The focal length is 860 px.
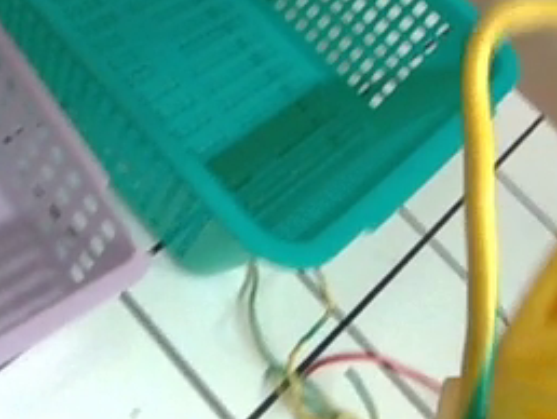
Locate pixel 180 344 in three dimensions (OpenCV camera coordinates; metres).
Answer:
(-0.052, 0.070, 0.456)

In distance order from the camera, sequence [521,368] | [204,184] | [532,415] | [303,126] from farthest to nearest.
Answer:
[303,126] → [204,184] → [521,368] → [532,415]

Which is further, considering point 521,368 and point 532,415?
point 521,368

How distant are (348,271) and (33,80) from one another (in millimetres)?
233

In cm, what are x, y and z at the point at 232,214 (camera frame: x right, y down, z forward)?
(-2.1, 0.2, 37.8)

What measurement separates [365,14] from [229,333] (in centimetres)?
23.9

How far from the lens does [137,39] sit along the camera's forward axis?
0.55 meters

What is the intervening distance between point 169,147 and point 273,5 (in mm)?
260

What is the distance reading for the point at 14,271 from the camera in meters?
0.43

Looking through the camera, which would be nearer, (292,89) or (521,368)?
(521,368)

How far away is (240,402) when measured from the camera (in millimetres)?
457

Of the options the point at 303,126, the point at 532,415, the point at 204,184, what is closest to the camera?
the point at 532,415

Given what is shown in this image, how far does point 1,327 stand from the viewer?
0.41m

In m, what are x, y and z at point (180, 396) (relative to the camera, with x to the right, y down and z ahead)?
(-0.051, 0.094, 0.443)

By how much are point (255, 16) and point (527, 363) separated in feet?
1.66

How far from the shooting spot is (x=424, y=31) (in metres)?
0.56

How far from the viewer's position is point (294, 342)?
490 mm

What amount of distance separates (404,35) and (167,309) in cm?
24.5

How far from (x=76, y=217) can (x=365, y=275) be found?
8.02 inches

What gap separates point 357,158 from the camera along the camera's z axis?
565 millimetres

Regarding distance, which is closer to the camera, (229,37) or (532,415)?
(532,415)

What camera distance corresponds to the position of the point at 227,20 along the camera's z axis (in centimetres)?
59.2

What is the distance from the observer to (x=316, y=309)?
0.51 m
